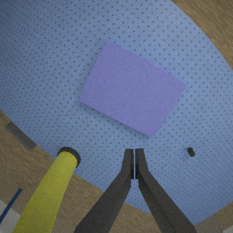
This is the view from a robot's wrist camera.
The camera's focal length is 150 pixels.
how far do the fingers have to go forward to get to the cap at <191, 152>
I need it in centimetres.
27.8 centimetres.
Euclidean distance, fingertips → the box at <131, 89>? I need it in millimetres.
274 millimetres.
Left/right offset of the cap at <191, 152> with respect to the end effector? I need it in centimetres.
Right 19.3 centimetres.
